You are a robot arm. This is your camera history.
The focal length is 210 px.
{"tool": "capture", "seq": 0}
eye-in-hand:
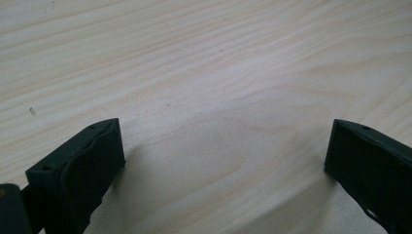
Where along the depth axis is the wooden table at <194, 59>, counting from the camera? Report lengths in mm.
Roughly 124 mm.

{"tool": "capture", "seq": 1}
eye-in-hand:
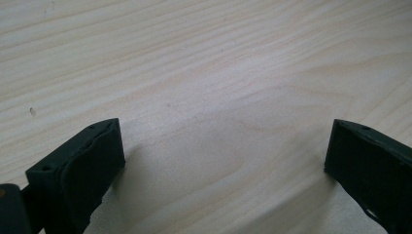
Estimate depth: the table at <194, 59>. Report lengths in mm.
Close to 124 mm.

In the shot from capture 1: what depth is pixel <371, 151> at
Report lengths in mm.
Roughly 66 mm.

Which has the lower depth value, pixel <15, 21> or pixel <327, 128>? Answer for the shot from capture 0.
Should be pixel <327, 128>.

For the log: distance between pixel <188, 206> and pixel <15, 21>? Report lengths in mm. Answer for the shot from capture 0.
Just about 163 mm.

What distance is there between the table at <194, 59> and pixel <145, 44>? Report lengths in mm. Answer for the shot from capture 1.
Around 33 mm.

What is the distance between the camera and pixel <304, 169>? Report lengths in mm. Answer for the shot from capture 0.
Somewhere near 95 mm.

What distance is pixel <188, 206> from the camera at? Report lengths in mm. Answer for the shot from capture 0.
I'd say 89 mm.

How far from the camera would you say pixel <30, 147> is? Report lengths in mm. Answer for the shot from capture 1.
Maybe 101 mm.

